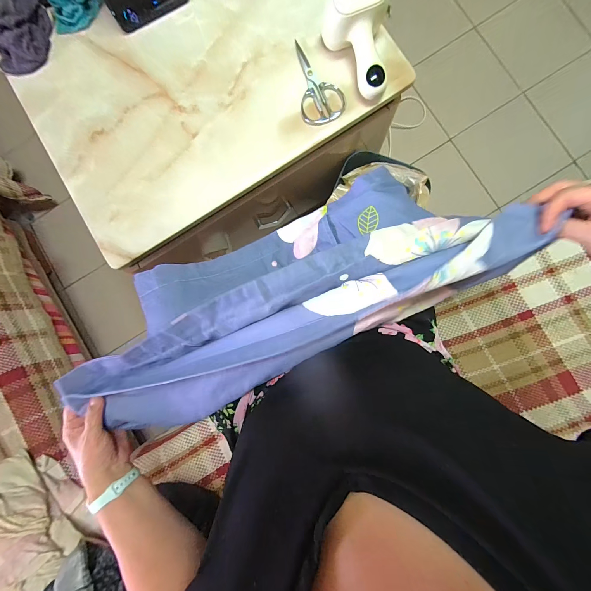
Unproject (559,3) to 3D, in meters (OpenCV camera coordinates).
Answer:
(0.932, -1.032, 0.949)

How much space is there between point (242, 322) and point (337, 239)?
23.5 cm

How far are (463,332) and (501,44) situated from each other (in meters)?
1.285

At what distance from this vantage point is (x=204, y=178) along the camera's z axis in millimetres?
562

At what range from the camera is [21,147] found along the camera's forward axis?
1197 mm

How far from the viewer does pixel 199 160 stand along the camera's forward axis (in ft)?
1.839

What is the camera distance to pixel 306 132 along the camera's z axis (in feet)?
1.796

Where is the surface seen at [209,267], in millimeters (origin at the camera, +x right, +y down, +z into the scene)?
(-166, -54, 522)

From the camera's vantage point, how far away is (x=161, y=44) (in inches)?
22.85

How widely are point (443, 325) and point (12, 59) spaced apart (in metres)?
1.107

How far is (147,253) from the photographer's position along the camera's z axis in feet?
1.847

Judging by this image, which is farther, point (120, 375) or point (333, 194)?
point (333, 194)

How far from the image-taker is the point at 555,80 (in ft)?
3.351

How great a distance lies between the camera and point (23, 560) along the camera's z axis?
1.567 feet

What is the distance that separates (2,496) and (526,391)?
109.7 centimetres

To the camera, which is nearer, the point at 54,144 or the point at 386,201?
the point at 386,201

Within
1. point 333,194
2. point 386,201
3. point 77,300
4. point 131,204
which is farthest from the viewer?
point 77,300

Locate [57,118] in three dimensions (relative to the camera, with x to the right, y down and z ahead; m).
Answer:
(-0.516, -0.385, 0.582)

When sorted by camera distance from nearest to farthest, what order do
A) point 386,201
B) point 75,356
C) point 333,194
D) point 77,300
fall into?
point 386,201
point 333,194
point 75,356
point 77,300

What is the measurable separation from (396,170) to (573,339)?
1.782 feet

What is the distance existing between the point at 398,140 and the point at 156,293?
100.4 centimetres

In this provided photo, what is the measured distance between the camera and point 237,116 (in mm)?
556

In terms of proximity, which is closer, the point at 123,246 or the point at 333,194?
the point at 123,246
